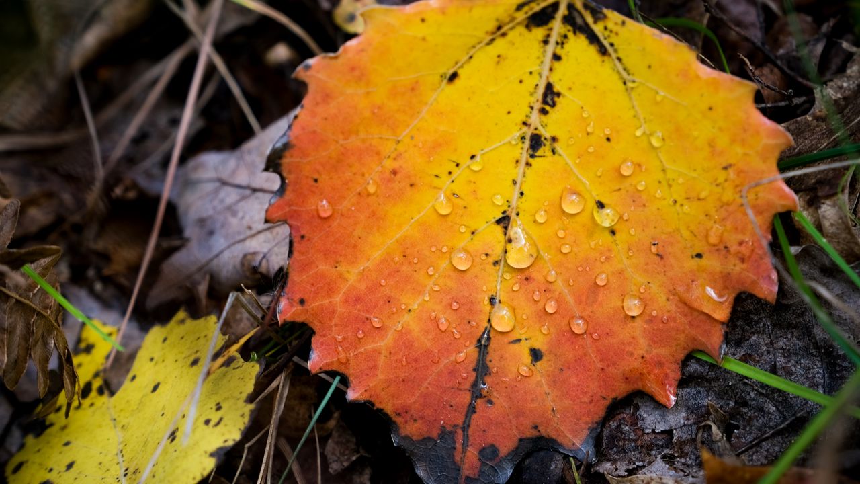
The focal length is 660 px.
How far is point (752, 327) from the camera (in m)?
0.091
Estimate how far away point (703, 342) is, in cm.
8.3
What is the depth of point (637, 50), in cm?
8.1
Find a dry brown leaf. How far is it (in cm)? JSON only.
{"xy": [224, 222], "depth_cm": 12.0}
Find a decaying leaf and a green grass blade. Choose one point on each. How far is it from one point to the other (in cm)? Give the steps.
Decaying leaf: at (144, 414), depth: about 9.6 cm
Green grass blade: at (69, 306), depth: about 8.7 cm
Difference in the image plane: about 1.8 cm
Depth difference = 9.6 - 8.7 = 0.9 cm
Straight-line distance = sqrt(difference in the image plane^2 + depth difference^2) = sqrt(1.8^2 + 0.9^2) = 2.0 cm
